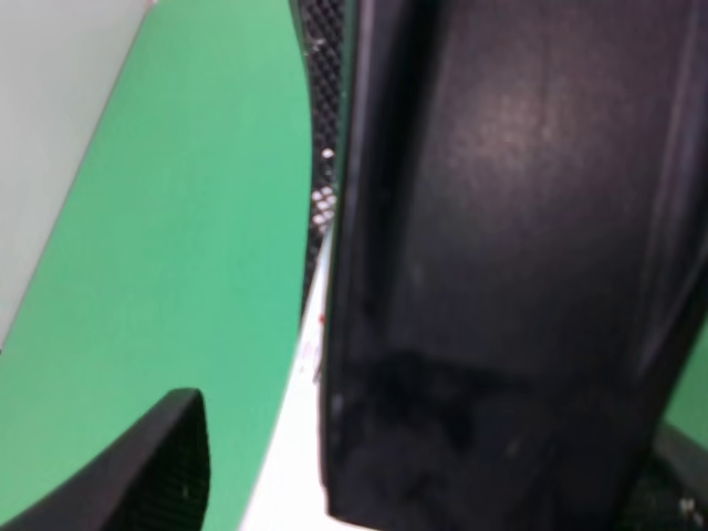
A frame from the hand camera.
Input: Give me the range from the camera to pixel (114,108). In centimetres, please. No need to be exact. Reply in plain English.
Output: The camera is 49 cm from pixel (114,108).
